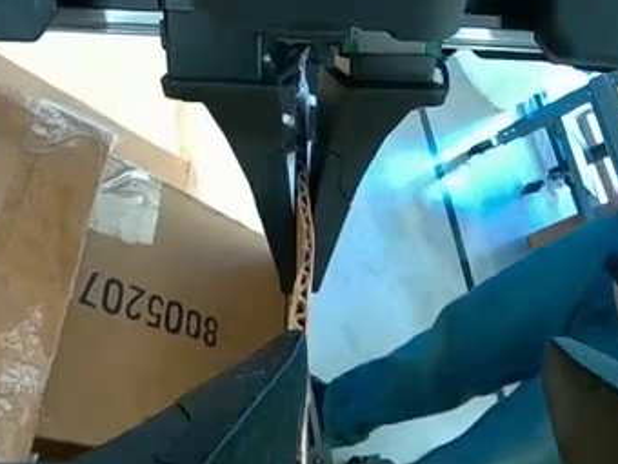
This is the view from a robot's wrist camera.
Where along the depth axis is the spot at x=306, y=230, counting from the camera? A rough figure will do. 18cm
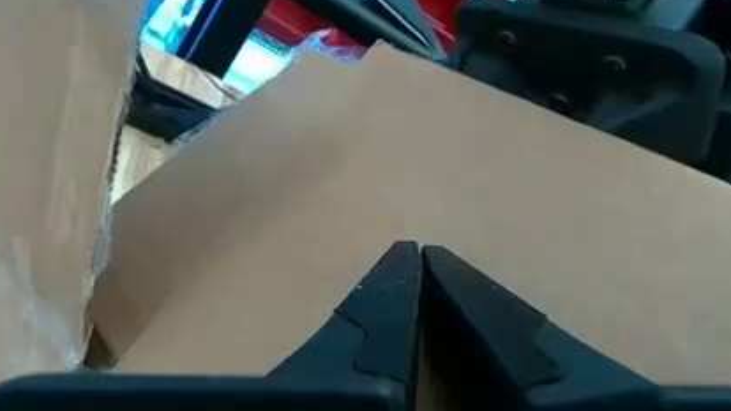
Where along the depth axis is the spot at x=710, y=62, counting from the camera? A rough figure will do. 13cm
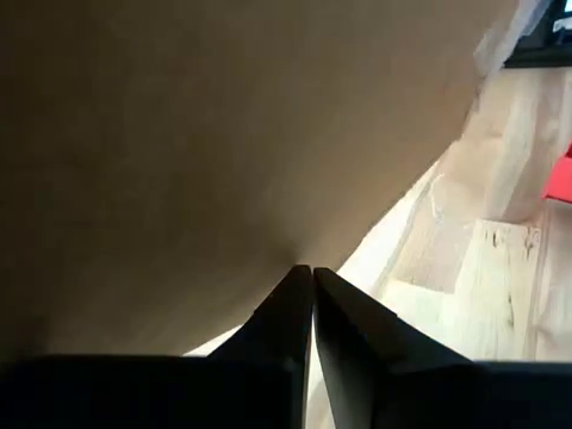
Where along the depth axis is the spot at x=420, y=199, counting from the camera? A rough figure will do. 34cm
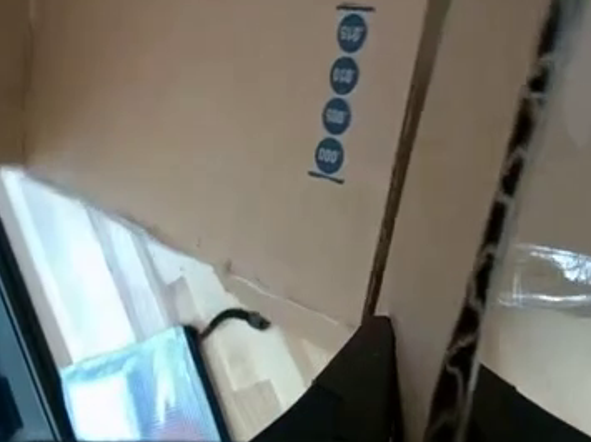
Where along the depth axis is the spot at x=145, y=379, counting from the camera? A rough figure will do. 46cm
